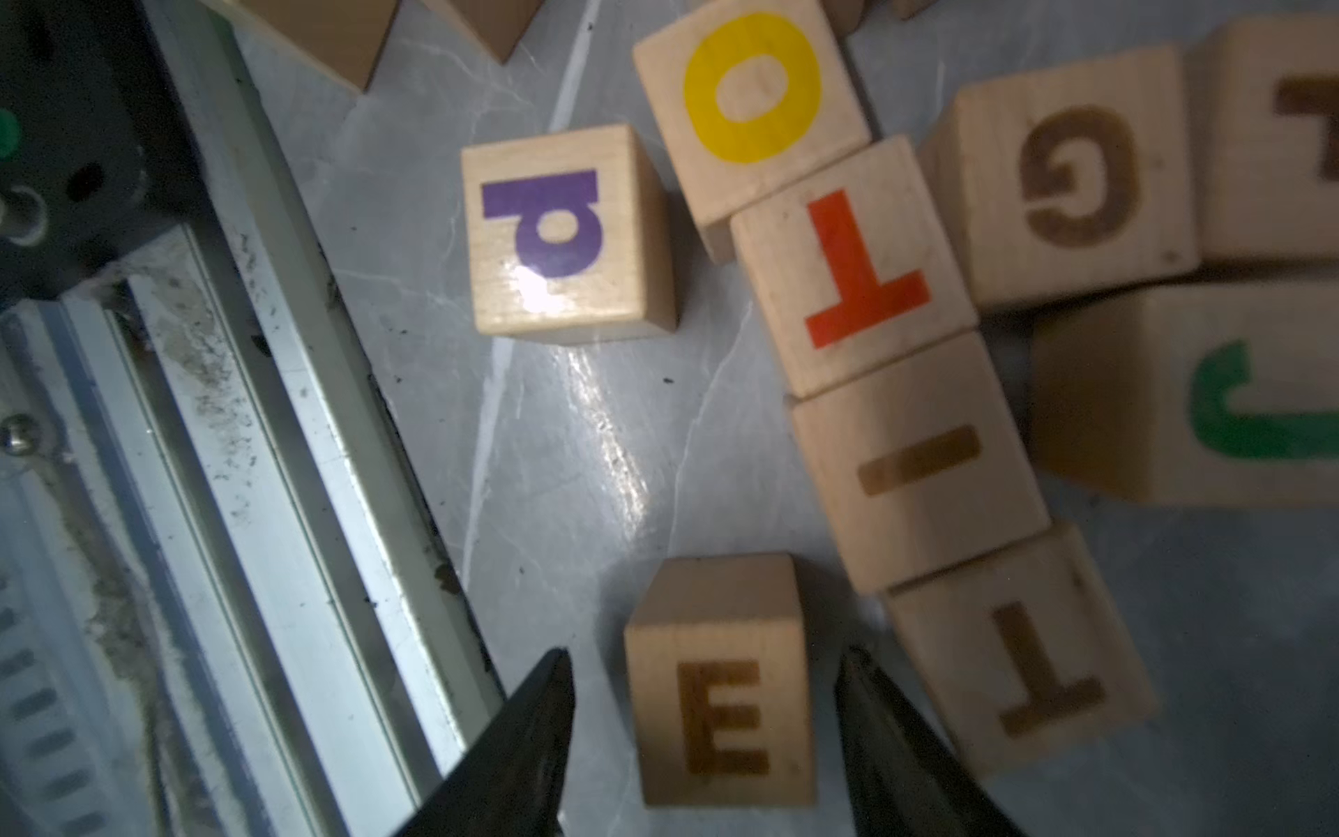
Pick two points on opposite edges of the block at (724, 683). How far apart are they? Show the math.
Physical size ≈ 2.9 cm
Edge pixels: (630, 690), (806, 677)
Size in the image = √((806 - 630)² + (690 - 677)²) = 176 px
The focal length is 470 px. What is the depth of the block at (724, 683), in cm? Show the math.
Depth = focal length × physical size / size in the image = 470 × 2.9 / 176 = 7.7 cm
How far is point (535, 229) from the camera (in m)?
0.075
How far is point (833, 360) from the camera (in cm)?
7.1
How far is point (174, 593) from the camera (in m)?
0.121
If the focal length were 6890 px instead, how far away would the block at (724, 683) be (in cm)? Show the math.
Depth = focal length × physical size / size in the image = 6890 × 2.9 / 176 = 113.5 cm
